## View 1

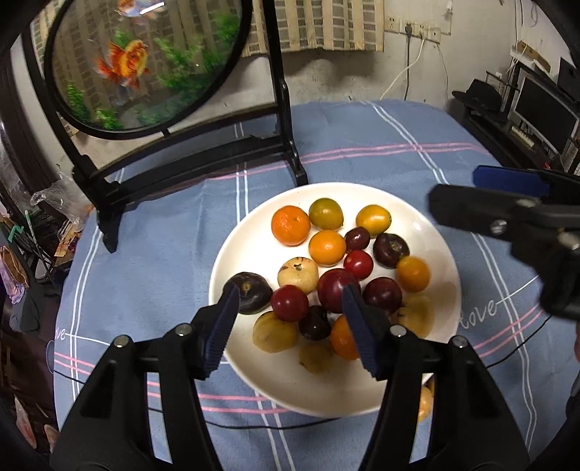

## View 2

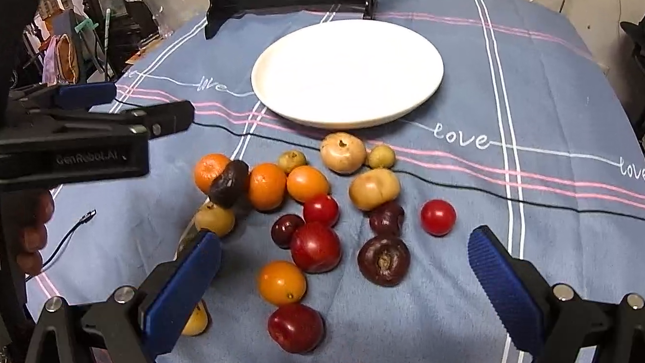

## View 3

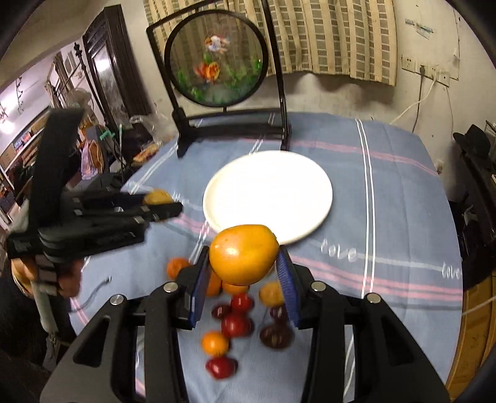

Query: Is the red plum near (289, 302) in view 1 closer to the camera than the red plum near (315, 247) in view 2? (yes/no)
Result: Yes.
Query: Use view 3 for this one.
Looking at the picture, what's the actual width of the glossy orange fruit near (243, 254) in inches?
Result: 1.6 inches.
